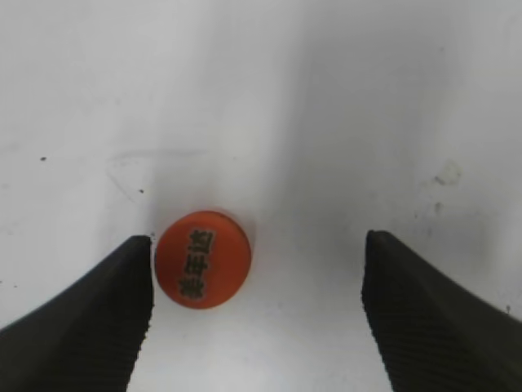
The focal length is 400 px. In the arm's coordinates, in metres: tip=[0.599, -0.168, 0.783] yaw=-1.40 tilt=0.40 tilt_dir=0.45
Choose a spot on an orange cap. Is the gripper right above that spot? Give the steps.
Orange cap: at (204, 255)
Going straight down, the gripper lands at: (261, 257)
Error right in the image: about -0.017 m
Error up in the image: about 0.003 m
Image right, in the arm's axes = (cos(yaw), sin(yaw)) = (cos(-1.40), sin(-1.40)) = (0.170, -0.985)
Image up, in the arm's axes = (-sin(yaw), cos(yaw)) = (0.985, 0.170)
Move = error right * image right + error up * image up = -0.017 * (0.170, -0.985) + 0.003 * (0.985, 0.170) = (0.000, 0.017) m
Target = tip + move = (0.599, -0.168) + (0.000, 0.017) = (0.599, -0.151) m
Length of the move = sqrt(0.000^2 + 0.017^2) = 0.017 m
Lined up (within 0.02 m)? 0.017 < 0.02, so yes
